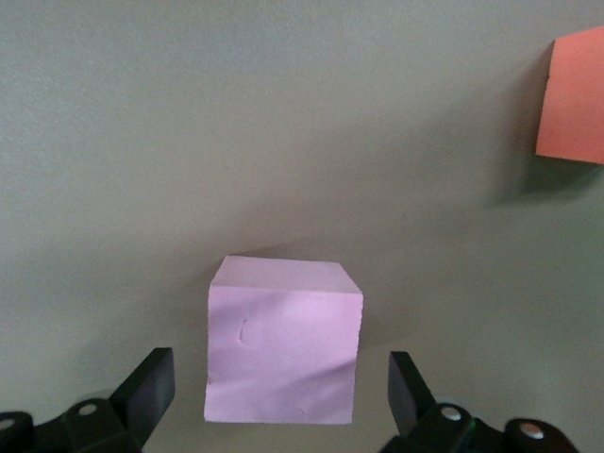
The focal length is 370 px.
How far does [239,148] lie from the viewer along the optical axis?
7.17 inches

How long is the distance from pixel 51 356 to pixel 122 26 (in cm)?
17.3

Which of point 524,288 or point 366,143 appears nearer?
point 366,143

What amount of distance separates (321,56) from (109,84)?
9.9 cm

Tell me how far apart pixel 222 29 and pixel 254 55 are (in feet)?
0.06

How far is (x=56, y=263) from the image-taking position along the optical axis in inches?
7.27

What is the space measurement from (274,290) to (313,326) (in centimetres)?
2.2

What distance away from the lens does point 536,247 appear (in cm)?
22.5

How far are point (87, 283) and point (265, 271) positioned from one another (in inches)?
3.88

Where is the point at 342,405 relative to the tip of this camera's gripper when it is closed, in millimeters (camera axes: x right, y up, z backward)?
(26, -11, 11)

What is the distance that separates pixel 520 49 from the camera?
18.9cm

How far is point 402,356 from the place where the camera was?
0.14 m

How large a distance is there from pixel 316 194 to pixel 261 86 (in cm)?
6.0

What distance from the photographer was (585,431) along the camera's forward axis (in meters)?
0.28

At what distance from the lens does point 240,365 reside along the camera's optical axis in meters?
0.14

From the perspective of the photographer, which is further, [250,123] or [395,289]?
[395,289]

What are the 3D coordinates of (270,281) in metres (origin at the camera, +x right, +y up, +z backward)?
(-0.014, -0.021, -0.151)

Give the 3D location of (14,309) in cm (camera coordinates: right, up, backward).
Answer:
(-15.1, -4.1, -18.8)

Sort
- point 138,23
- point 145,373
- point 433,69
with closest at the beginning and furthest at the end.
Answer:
point 145,373 → point 138,23 → point 433,69

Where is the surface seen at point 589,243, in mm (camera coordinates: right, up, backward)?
(180, -8, -230)

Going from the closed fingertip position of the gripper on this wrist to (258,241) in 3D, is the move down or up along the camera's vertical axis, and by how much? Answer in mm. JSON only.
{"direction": "up", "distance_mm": 57}

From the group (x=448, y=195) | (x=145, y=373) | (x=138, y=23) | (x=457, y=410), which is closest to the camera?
(x=457, y=410)

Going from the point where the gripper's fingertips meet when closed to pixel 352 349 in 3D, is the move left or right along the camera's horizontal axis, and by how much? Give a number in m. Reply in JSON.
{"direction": "right", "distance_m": 0.030}

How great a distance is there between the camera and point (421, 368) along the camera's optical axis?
0.24 m

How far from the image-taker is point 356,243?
206 mm

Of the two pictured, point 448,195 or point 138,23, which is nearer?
point 138,23

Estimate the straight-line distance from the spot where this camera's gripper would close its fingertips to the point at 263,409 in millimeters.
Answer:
20
